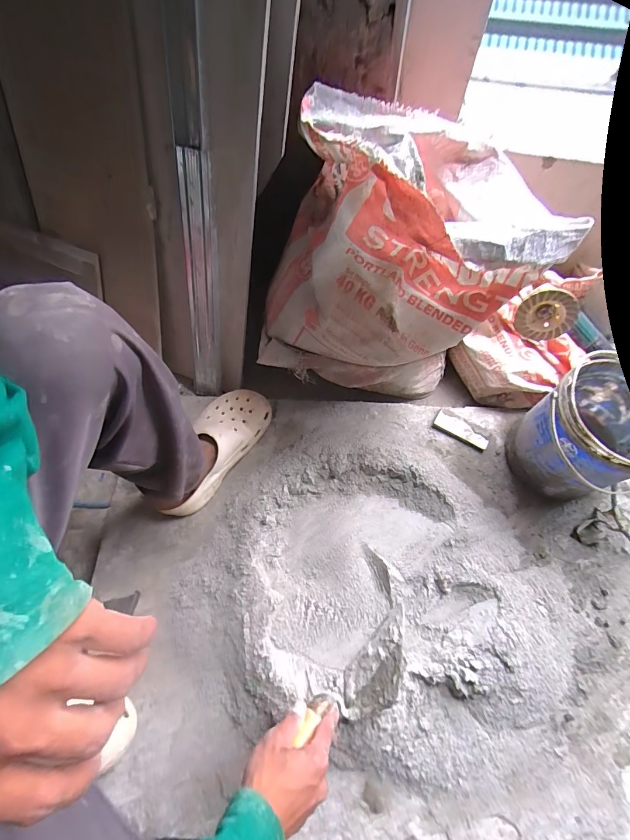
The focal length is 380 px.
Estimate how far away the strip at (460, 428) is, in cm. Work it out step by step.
Edge pixels: (434, 417), (488, 444)
Actual size ≈ 11.4 cm
Apparent size = sqrt((488 - 434)^2 + (444 - 417)^2) = 60 px
Depth = focal length * actual size / apparent size = 380 * 11.4 / 60 = 72.2 cm
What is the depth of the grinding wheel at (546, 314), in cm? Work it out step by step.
Edge pixels: (514, 314), (578, 314)
Actual size ≈ 11.4 cm
Apparent size = 578 - 514 = 64 px
Depth = focal length * actual size / apparent size = 380 * 11.4 / 64 = 67.7 cm
